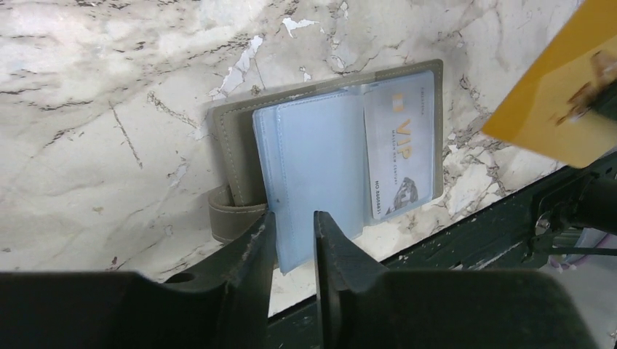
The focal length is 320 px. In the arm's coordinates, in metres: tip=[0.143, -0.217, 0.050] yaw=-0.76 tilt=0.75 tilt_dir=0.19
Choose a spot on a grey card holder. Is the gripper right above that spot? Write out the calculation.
Grey card holder: pixel (236, 200)
Where the gripper would land: (278, 204)
Offset right in the image: about -0.019 m
Offset up in the image: about 0.001 m
Image right, in the arm's axes = (cos(yaw), sin(yaw)) = (cos(-0.76), sin(-0.76)) = (0.725, -0.689)
Image up, in the arm's axes = (-sin(yaw), cos(yaw)) = (0.689, 0.725)
Move = offset right * image right + offset up * image up = -0.019 * (0.725, -0.689) + 0.001 * (0.689, 0.725) = (-0.013, 0.014) m
Target = tip + move = (0.143, -0.217) + (-0.013, 0.014) = (0.130, -0.203) m
Distance to move = sqrt((-0.013)^2 + 0.014^2) = 0.019 m
Lined up (within 0.02 m)? 0.019 < 0.02, so yes
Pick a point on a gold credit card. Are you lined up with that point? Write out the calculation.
Gold credit card: pixel (545, 119)
Where the gripper would land: (278, 204)
Offset right in the image: about 0.096 m
Offset up in the image: about 0.047 m
Image right, in the arm's axes = (cos(yaw), sin(yaw)) = (cos(-0.76), sin(-0.76)) = (0.725, -0.689)
Image up, in the arm's axes = (-sin(yaw), cos(yaw)) = (0.689, 0.725)
Move = offset right * image right + offset up * image up = 0.096 * (0.725, -0.689) + 0.047 * (0.689, 0.725) = (0.102, -0.032) m
Target = tip + move = (0.143, -0.217) + (0.102, -0.032) = (0.245, -0.249) m
Distance to move = sqrt(0.102^2 + (-0.032)^2) = 0.107 m
Lined up (within 0.02 m)? 0.107 >= 0.02, so no
